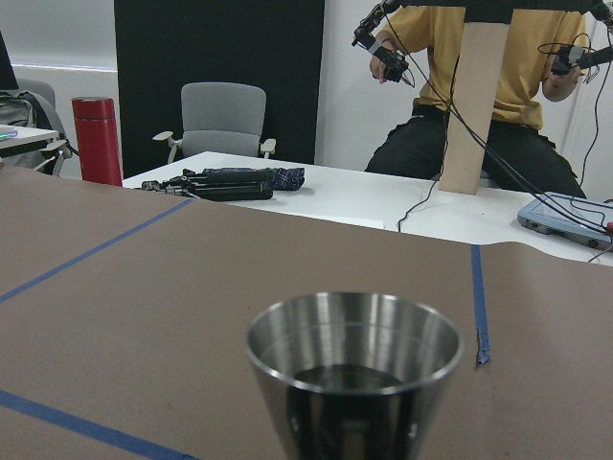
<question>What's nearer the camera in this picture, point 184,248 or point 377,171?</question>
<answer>point 184,248</answer>
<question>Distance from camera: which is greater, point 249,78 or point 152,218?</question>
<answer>point 249,78</answer>
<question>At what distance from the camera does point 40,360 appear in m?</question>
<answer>0.323</answer>
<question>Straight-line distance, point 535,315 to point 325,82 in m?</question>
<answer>2.131</answer>
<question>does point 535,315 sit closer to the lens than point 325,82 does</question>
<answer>yes</answer>
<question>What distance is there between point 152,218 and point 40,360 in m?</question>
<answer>0.292</answer>
